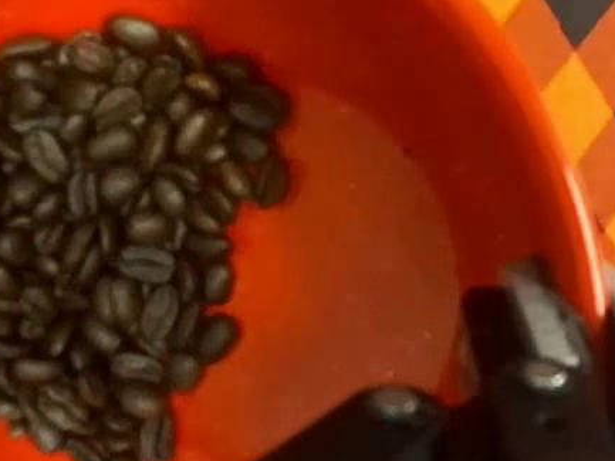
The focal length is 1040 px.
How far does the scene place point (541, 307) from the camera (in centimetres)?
14.9

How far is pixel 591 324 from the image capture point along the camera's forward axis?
15.3 cm

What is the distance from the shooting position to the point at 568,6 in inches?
18.56

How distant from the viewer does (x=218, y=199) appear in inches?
9.46

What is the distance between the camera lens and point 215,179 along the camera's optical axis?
24.0 centimetres

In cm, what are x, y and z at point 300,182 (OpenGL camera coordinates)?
(-0.1, 1.1, -24.0)

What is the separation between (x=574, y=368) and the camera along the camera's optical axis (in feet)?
0.428

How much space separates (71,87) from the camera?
0.757ft

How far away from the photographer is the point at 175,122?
23.5 centimetres

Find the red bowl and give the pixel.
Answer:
[369,271]

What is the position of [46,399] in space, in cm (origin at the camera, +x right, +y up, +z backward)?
(-5.7, -3.7, -23.2)
